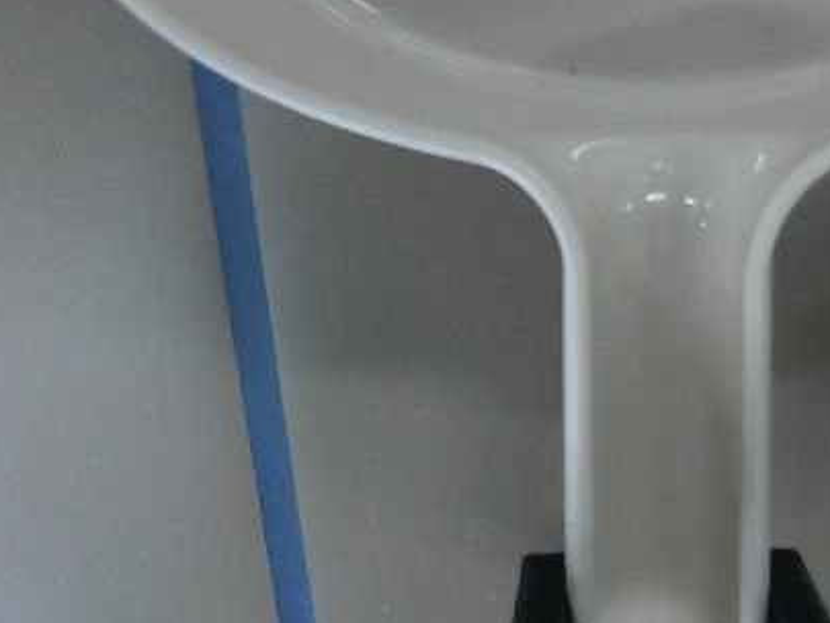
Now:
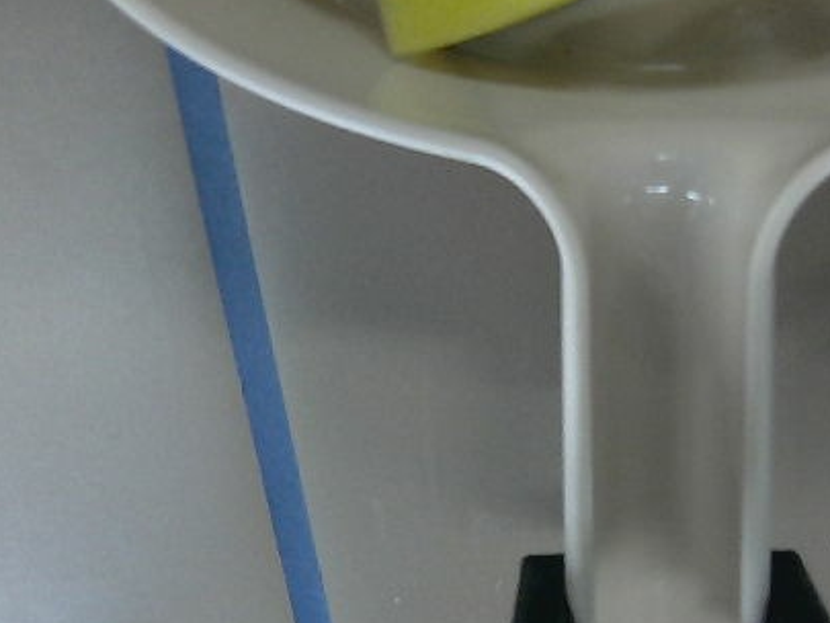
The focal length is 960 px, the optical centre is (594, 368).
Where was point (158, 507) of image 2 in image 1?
[147, 504]
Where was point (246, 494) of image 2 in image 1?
[238, 493]
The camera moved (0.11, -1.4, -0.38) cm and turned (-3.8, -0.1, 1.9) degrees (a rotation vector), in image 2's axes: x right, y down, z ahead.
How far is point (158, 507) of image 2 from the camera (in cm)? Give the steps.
In image 1: (147, 504)
Lens distortion: small
With the camera's turn undone = (147, 504) rotated by (3.8, 0.1, -1.9) degrees = (156, 454)
Parallax in y = 454 - 507 = -53 px
Pixels from centre = 454 - 368 = 86 px
Depth = (focal length × move down - pixels from centre × move ahead) / parallax = (960 × (-1.4) - 86 × (-0.38)) / (-53) = (-1344 - (-32.68)) / (-53) = -1311.32 / (-53) = 24.7 cm
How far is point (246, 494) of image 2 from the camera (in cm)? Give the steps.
In image 1: (238, 493)
Lens distortion: small
With the camera's turn undone = (238, 493) rotated by (3.8, 0.1, -1.9) degrees = (246, 440)
Parallax in y = 440 - 494 = -54 px
Pixels from centre = 440 - 368 = 72 px
Depth = (focal length × move down - pixels from centre × move ahead) / parallax = (960 × (-1.4) - 72 × (-0.38)) / (-54) = (-1344 - (-27.36)) / (-54) = -1316.64 / (-54) = 24.4 cm
